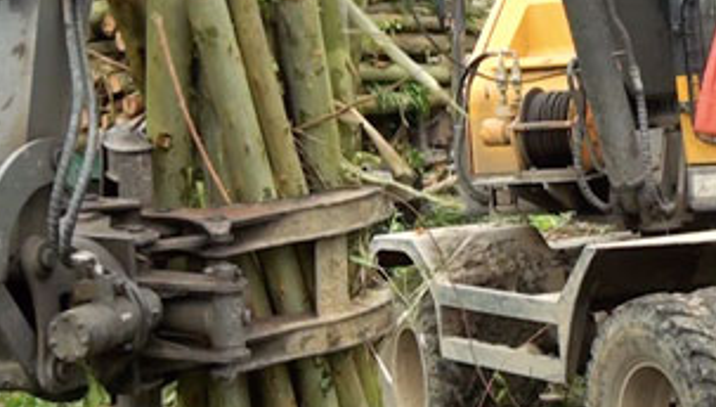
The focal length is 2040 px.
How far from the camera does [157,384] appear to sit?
5.49 metres

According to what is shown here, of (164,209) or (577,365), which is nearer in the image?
(164,209)

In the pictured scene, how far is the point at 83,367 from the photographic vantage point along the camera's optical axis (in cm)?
519

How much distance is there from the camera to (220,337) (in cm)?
534

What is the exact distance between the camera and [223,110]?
559cm

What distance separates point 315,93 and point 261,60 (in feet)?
0.77

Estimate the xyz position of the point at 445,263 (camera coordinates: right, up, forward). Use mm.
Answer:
(377, -260, 8786)

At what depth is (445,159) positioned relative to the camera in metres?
13.3

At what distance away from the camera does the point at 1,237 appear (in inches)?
197

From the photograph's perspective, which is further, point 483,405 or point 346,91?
point 483,405

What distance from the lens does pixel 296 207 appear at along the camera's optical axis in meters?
5.57

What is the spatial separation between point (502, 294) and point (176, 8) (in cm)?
309

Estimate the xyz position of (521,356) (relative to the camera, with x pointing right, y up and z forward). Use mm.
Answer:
(658, -615, 8214)

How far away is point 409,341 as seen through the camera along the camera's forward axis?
9.34 meters

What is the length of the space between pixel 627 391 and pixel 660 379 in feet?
0.44

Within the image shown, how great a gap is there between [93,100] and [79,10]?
0.87 ft

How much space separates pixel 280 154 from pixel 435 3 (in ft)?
26.1

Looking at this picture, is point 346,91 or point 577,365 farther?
point 577,365

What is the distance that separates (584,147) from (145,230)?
299 cm

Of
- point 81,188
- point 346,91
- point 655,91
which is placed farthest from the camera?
point 655,91

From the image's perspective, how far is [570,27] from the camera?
7.62 meters

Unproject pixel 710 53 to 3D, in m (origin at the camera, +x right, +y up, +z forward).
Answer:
(1.29, 0.55, 7.42)

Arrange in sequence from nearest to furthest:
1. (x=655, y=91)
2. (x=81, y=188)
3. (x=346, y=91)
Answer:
(x=81, y=188)
(x=346, y=91)
(x=655, y=91)
